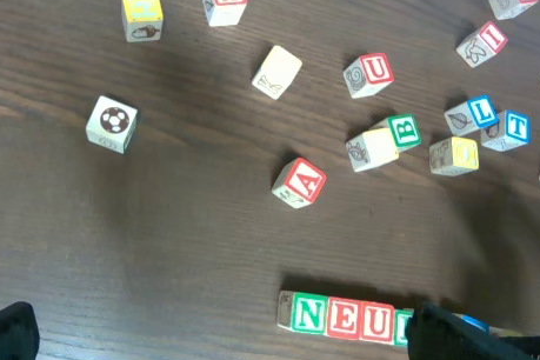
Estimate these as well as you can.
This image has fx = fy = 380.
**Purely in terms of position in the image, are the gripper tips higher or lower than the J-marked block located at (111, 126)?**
lower

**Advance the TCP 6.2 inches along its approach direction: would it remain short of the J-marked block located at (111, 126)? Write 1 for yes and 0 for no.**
1

